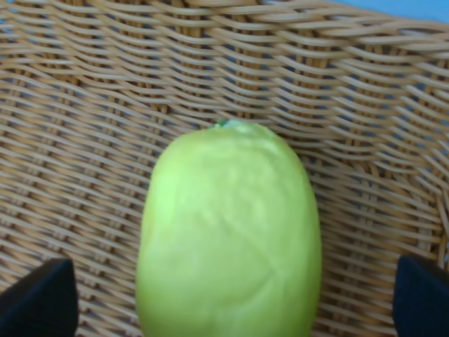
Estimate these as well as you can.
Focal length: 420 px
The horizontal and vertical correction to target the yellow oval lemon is 3mm to the left and 8mm up.
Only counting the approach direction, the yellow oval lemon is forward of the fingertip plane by 9mm.
